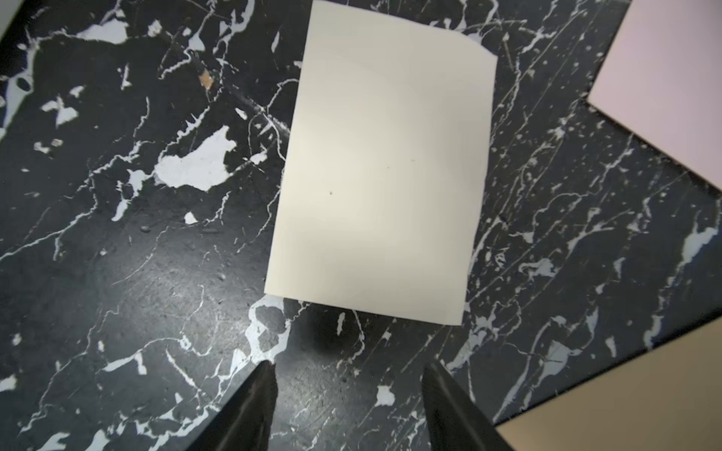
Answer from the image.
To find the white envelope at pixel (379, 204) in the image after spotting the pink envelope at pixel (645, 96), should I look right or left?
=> left
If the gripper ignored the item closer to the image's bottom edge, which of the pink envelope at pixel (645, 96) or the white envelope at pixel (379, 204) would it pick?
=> the pink envelope
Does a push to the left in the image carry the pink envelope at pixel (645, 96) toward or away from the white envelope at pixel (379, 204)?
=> toward
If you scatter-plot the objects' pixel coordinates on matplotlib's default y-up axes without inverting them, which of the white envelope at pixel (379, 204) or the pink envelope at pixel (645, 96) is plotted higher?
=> the white envelope
